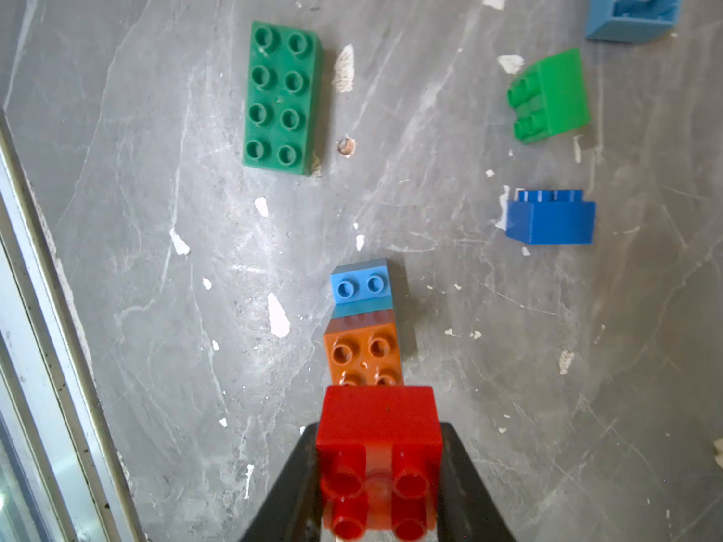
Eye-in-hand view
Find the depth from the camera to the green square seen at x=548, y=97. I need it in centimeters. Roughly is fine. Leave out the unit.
15
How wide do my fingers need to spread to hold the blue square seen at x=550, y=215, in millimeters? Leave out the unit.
26
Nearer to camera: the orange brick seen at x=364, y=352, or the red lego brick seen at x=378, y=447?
red lego brick
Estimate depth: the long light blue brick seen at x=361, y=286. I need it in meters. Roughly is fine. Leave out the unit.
0.18
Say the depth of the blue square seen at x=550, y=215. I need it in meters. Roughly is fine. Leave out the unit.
0.16
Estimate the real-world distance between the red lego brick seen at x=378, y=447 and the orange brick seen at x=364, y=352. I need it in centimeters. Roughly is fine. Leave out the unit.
7
